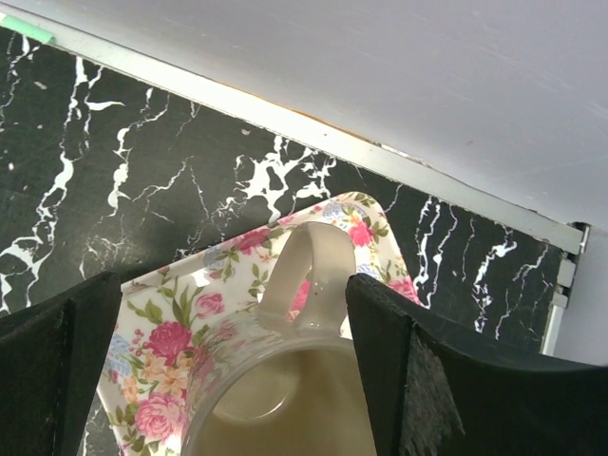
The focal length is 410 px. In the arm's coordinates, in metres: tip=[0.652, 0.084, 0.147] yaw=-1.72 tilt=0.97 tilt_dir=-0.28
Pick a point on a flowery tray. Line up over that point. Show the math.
Flowery tray: pixel (185, 294)
Spot straight below the gripper: (202, 275)
Error right in the picture ≈ -0.011 m
Error up in the picture ≈ -0.013 m
Picture right, in the arm's axes = (cos(yaw), sin(yaw)) = (cos(-1.72), sin(-1.72)) = (-0.149, -0.989)
Picture up, in the arm's axes = (-sin(yaw), cos(yaw)) = (0.989, -0.149)
Move = error right × picture right + error up × picture up = -0.011 × (-0.149, -0.989) + (-0.013) × (0.989, -0.149) = (-0.011, 0.013) m
Goal = tip + move = (0.652, 0.084) + (-0.011, 0.013) = (0.641, 0.097) m
Distance to move = √((-0.011)² + 0.013²) = 0.017 m
Already lined up (within 0.02 m)? 0.017 < 0.02, so yes
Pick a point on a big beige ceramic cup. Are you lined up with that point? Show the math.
Big beige ceramic cup: pixel (275, 403)
Spot straight below the gripper: (202, 275)
Error right in the picture ≈ 0.046 m
Error up in the picture ≈ -0.082 m
Picture right, in the arm's axes = (cos(yaw), sin(yaw)) = (cos(-1.72), sin(-1.72)) = (-0.149, -0.989)
Picture up, in the arm's axes = (-sin(yaw), cos(yaw)) = (0.989, -0.149)
Move = error right × picture right + error up × picture up = 0.046 × (-0.149, -0.989) + (-0.082) × (0.989, -0.149) = (-0.088, -0.033) m
Goal = tip + move = (0.652, 0.084) + (-0.088, -0.033) = (0.564, 0.051) m
Distance to move = √((-0.088)² + (-0.033)²) = 0.094 m
Lined up (within 0.02 m)? 0.094 ≥ 0.02, so no
